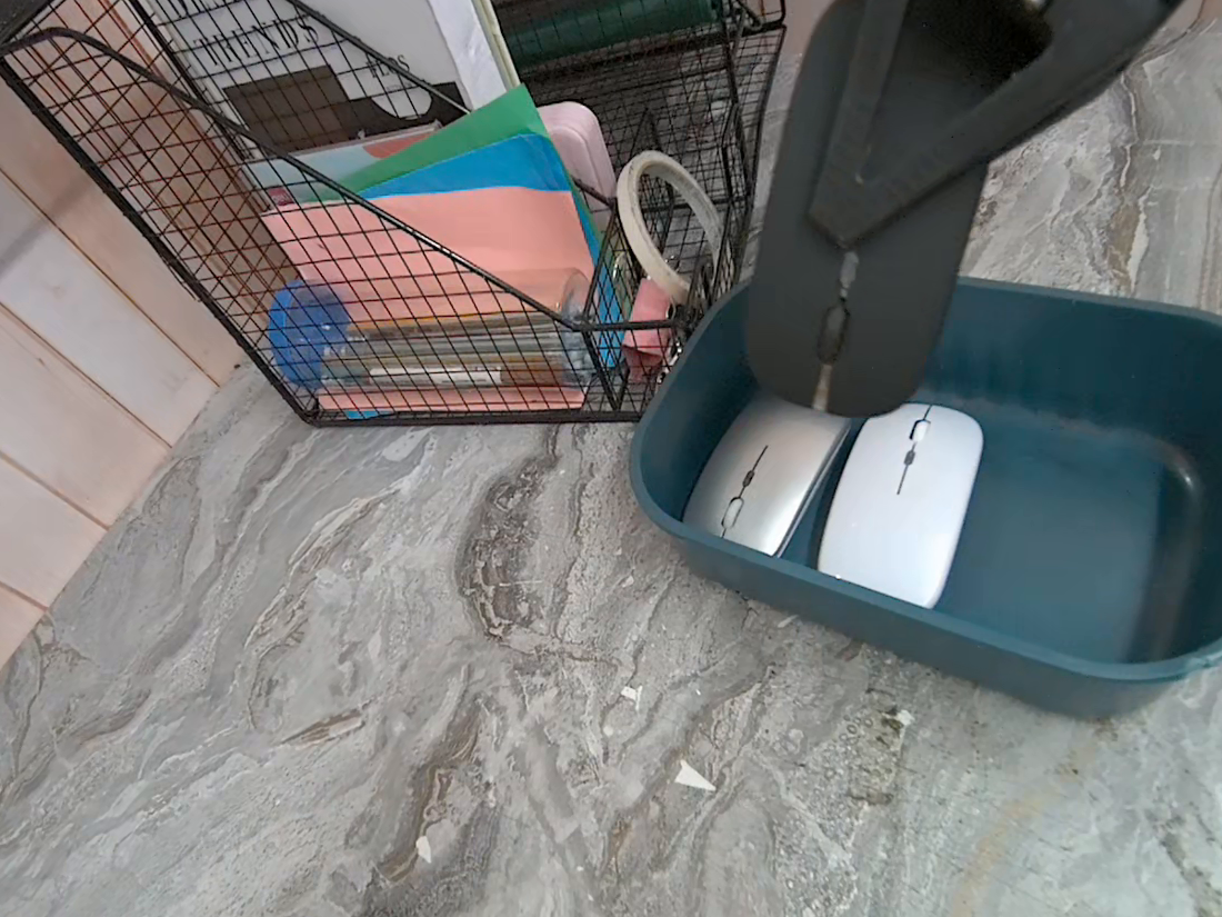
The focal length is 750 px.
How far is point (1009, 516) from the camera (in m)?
0.34
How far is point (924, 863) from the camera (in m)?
0.29
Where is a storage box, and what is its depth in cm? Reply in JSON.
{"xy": [1140, 410], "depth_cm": 33.8}
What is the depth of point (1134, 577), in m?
0.32
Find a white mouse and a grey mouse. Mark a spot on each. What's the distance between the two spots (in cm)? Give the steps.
White mouse: pixel (895, 517), depth ≈ 33.3 cm
Grey mouse: pixel (778, 448), depth ≈ 37.2 cm
Difference in the image plane ≈ 5.5 cm
Depth difference = 37.2 − 33.3 = 3.9 cm
Straight-line distance = √(difference in the image plane² + depth difference²) = √(5.5² + 3.9²) = 6.7 cm
